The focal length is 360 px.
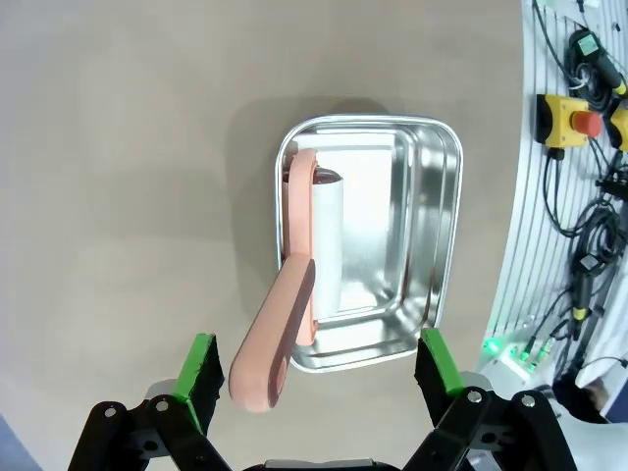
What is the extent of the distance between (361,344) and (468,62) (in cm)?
25.4

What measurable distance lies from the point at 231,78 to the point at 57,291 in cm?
22.0

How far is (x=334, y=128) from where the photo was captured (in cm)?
24.3

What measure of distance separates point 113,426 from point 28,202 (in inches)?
8.77

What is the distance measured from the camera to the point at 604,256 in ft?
1.933

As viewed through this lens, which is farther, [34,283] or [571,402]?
[571,402]

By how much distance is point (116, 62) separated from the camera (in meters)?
0.196

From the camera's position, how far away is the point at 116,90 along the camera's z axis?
204 mm

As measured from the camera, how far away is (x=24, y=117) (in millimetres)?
188

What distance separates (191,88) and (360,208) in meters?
0.156

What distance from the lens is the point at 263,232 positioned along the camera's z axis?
26.8cm

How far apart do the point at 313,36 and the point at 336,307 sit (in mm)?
196

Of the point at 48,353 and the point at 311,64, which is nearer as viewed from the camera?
the point at 311,64

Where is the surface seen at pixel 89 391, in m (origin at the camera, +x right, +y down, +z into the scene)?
(-0.220, 0.148, 0.281)

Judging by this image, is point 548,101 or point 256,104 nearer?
point 256,104

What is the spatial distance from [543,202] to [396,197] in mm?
402

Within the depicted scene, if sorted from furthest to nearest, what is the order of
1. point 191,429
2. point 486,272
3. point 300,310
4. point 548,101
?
point 548,101 > point 486,272 > point 300,310 > point 191,429

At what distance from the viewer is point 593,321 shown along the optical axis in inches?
27.16

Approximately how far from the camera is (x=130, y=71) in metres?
0.202

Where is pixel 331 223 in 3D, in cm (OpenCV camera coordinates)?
(1.1, -1.1, 22.8)

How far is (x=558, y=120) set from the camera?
411 millimetres

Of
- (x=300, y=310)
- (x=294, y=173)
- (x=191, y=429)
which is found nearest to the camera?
(x=191, y=429)

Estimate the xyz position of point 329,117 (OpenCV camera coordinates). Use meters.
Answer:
(0.009, -0.070, 0.192)
